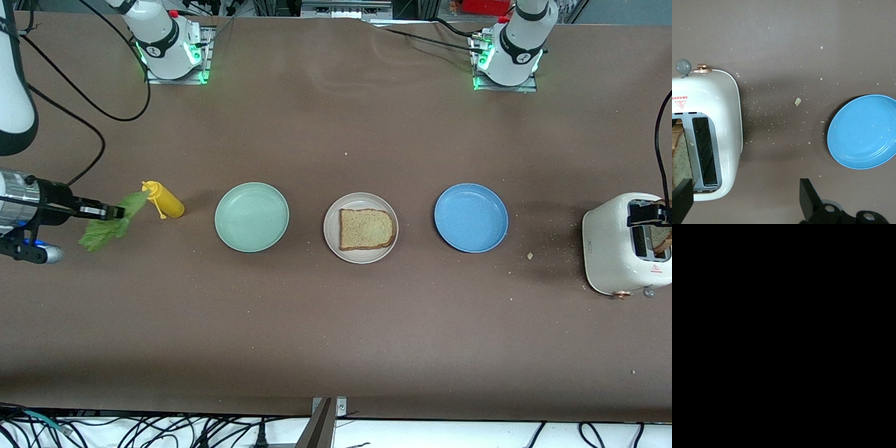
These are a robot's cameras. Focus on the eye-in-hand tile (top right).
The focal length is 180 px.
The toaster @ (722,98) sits 153 mm from the gripper's fingertips.
